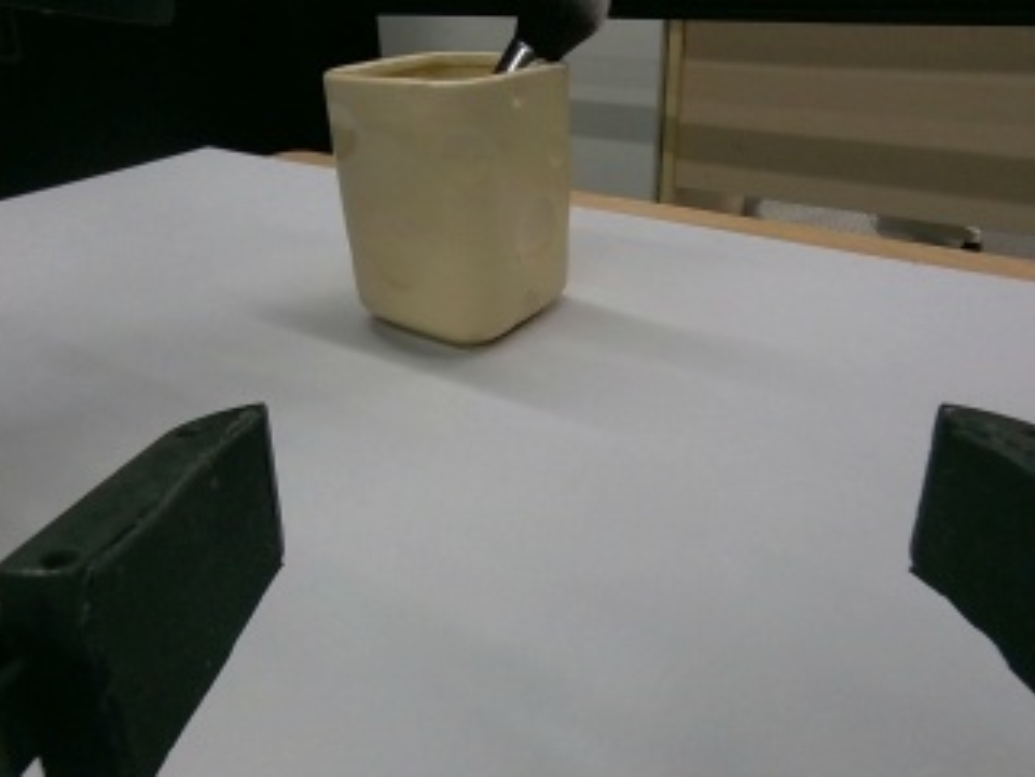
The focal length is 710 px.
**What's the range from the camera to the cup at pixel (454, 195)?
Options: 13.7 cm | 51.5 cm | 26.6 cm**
26.6 cm

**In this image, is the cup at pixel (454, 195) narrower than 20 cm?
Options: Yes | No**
Yes

